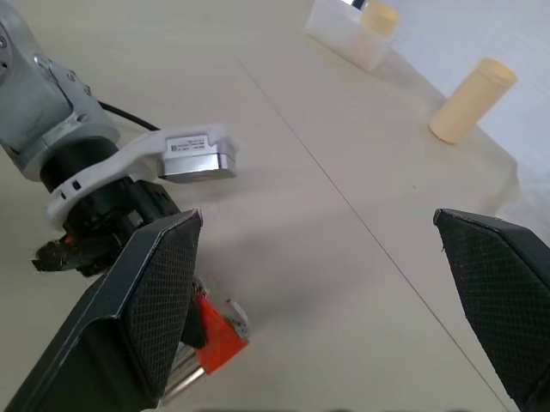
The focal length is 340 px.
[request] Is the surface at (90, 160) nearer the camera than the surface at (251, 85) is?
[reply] Yes
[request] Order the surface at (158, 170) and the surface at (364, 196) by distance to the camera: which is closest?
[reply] surface at (158, 170)
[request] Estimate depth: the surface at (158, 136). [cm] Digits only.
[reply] 19.0
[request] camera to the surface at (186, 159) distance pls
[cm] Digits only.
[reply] 19.1
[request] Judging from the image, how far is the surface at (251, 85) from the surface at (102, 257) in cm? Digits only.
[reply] 34.5
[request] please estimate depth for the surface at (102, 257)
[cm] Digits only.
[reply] 19.1
